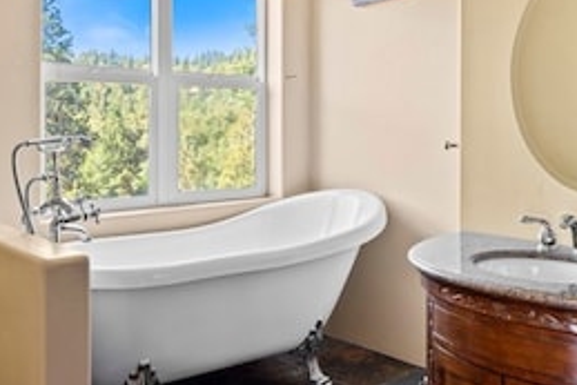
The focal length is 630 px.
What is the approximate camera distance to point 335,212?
125 inches

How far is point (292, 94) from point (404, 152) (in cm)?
76

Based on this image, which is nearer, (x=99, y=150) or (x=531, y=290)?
(x=531, y=290)

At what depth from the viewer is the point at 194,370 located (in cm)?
245

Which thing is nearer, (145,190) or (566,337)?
(566,337)

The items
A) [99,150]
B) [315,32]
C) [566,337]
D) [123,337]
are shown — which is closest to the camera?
[566,337]

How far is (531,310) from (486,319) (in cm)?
13

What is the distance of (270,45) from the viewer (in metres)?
3.38

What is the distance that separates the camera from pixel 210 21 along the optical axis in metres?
3.17

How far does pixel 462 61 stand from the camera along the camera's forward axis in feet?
7.27

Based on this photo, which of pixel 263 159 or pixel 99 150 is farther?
pixel 263 159

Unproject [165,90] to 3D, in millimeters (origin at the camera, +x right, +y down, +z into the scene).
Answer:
(-579, -506, 3045)

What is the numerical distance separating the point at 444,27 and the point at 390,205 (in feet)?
2.94

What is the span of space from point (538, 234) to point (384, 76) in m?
1.27

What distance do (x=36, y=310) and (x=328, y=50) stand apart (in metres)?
2.16

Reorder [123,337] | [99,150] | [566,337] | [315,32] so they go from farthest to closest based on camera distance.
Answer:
[315,32] > [99,150] > [123,337] > [566,337]

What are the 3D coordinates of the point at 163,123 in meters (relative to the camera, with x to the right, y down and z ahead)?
(-0.59, -0.35, 3.06)

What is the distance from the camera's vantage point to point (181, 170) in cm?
314

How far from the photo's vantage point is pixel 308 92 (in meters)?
3.45

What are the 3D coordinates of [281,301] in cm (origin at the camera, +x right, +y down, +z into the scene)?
(-1, 41, 252)

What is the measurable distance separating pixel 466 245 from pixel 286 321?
90cm

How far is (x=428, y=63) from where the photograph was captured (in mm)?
2821

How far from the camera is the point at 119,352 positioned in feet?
7.47
